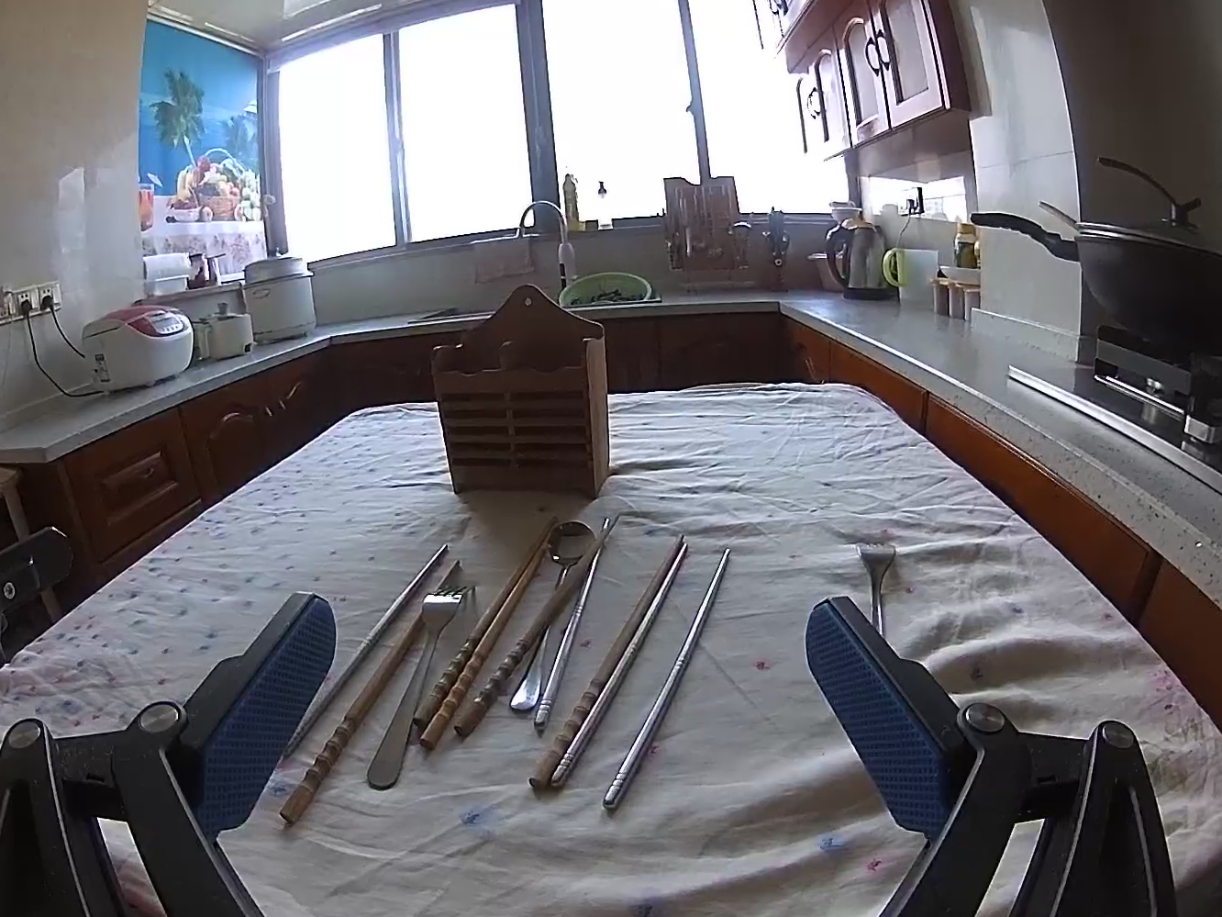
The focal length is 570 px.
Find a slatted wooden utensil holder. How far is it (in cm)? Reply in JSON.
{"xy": [522, 389], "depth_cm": 48.3}
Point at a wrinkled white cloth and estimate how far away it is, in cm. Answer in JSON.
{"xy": [751, 854], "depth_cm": 15.8}
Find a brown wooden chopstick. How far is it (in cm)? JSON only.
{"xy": [573, 580], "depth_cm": 36.4}
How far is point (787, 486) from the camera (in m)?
0.47
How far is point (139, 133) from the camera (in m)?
1.42
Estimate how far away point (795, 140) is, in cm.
190.9
